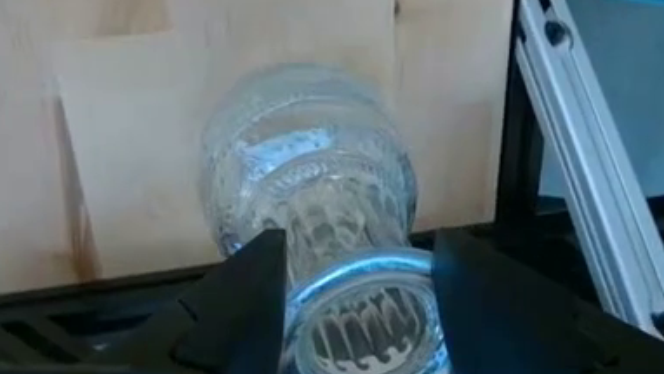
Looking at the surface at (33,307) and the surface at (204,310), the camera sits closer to the surface at (204,310).
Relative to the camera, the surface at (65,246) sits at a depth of 237mm.
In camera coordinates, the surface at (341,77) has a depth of 226mm.
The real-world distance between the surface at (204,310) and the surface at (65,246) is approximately 193mm.
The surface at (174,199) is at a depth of 239mm.
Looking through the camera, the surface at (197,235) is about 248mm away.
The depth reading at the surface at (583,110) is 218mm.
